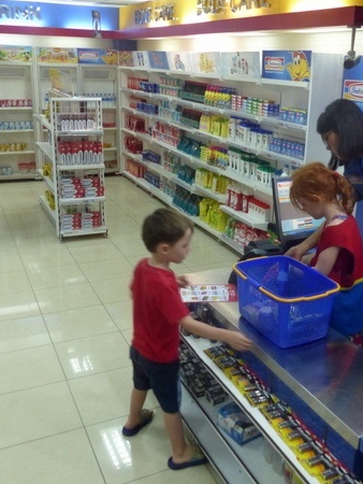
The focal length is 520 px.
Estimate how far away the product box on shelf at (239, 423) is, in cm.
277.5
